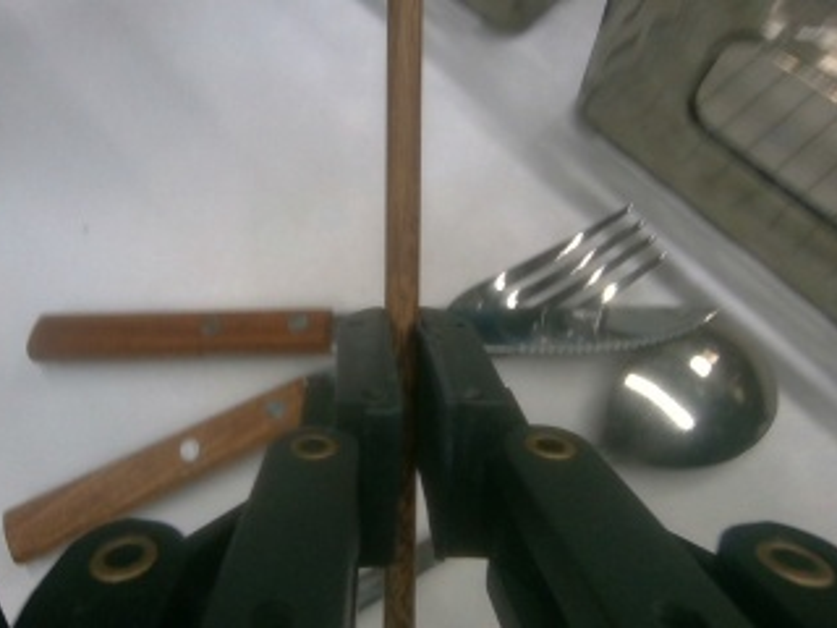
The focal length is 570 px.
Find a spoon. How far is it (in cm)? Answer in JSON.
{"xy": [694, 391], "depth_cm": 15.3}
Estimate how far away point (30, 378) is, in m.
0.19
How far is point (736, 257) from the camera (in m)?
0.17
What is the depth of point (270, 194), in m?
0.20
